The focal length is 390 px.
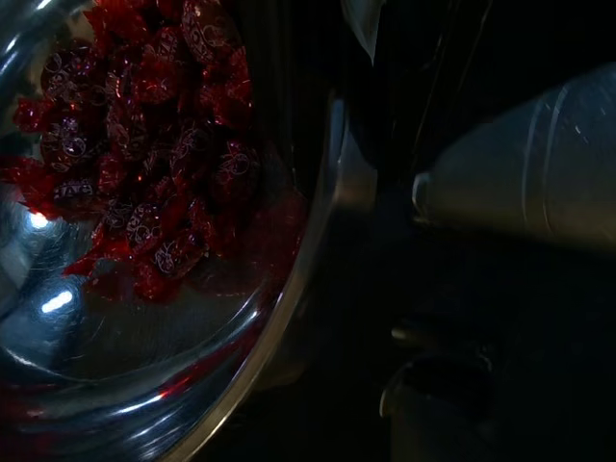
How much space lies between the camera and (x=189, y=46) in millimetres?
142

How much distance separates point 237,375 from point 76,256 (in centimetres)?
11.6

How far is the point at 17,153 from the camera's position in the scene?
161mm

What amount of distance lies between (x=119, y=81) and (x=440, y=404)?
166mm

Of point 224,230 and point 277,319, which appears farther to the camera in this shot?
point 224,230

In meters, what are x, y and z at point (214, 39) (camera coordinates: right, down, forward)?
(-0.033, -0.064, 0.134)

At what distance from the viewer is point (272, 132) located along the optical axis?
0.221 feet

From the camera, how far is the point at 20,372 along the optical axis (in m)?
0.148

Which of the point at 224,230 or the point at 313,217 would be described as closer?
the point at 313,217

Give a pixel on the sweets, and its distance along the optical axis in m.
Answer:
(145, 163), 0.159 m

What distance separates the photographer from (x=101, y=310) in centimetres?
15.3

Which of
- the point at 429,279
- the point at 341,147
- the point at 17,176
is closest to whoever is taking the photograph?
the point at 341,147

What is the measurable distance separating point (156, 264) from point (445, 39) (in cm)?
10.8

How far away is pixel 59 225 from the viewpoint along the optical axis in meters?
0.157

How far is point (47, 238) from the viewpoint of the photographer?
15.9cm

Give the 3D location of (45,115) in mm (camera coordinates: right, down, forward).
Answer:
(-110, -47, 163)

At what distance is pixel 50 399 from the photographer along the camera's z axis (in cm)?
14.2

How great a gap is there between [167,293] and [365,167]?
97 mm
